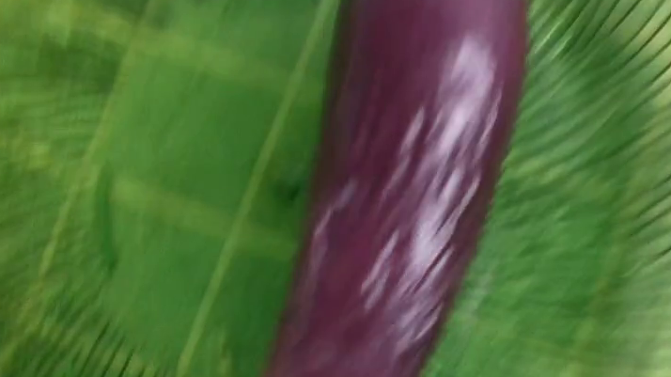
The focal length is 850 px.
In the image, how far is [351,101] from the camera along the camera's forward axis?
7.24 inches

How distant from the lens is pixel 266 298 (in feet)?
0.729

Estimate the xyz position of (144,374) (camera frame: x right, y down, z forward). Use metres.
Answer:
(-0.049, 0.048, 0.228)

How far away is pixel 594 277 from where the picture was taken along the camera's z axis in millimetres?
196

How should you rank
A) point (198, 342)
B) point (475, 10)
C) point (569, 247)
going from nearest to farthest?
point (475, 10) → point (569, 247) → point (198, 342)

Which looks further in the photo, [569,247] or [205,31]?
[205,31]

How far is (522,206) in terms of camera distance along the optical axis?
8.17 inches

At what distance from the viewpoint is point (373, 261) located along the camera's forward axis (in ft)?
0.594

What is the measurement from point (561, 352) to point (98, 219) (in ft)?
0.420

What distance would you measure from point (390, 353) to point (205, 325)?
6.2 centimetres

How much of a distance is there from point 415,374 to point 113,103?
0.115 m

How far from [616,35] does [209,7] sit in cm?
11.0

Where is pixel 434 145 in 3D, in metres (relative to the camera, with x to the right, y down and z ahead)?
(0.021, -0.009, 0.181)

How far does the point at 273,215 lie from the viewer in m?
0.226

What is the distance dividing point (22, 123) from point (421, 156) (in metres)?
0.123

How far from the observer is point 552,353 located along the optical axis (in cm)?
19.7

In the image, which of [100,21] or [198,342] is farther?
[100,21]

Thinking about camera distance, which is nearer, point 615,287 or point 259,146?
point 615,287

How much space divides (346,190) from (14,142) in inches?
4.34

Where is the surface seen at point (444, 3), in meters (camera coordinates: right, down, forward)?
(0.023, -0.039, 0.179)

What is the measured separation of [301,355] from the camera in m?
0.183

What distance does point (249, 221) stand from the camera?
0.227 metres

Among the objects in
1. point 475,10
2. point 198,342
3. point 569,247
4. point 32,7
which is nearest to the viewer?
point 475,10
